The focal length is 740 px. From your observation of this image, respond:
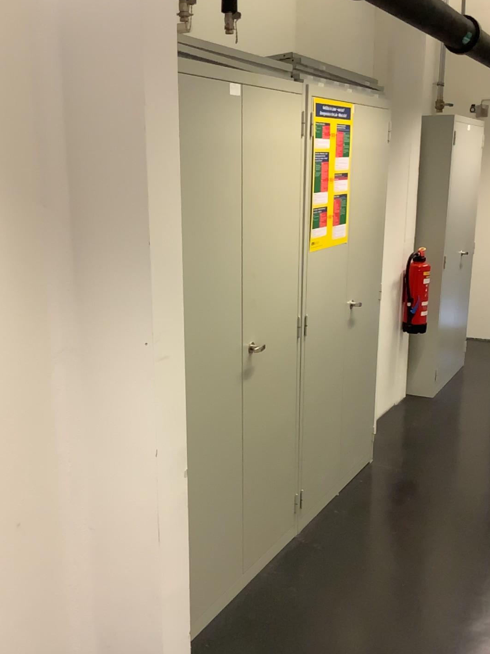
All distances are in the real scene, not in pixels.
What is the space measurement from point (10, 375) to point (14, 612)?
26.4 inches

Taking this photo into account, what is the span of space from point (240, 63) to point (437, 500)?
2.25m

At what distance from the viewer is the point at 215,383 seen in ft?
8.35

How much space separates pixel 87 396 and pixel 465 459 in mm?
2639

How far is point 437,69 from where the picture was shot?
194 inches

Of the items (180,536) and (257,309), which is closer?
(180,536)

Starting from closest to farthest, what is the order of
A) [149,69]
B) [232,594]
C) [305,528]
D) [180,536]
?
[149,69], [180,536], [232,594], [305,528]

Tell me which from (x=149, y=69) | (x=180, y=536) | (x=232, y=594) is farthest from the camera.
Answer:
(x=232, y=594)

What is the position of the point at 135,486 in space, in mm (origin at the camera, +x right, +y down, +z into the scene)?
(-310, 454, 2074)

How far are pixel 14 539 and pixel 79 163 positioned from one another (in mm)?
1030

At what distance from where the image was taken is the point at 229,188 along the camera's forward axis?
248 cm

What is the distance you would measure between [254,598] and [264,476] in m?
0.47

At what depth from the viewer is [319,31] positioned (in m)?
3.83

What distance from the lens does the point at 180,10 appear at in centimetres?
214

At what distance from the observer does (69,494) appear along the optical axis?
2182 millimetres

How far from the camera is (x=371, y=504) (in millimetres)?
3570

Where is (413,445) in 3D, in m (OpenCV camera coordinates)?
(0.99, 0.69, 4.32)

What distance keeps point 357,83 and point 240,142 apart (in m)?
1.28

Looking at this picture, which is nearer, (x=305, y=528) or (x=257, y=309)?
(x=257, y=309)

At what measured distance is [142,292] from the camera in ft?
6.35

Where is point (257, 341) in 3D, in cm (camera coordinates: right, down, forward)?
(5, 5, 280)

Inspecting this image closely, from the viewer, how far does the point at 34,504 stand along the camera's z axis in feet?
6.75
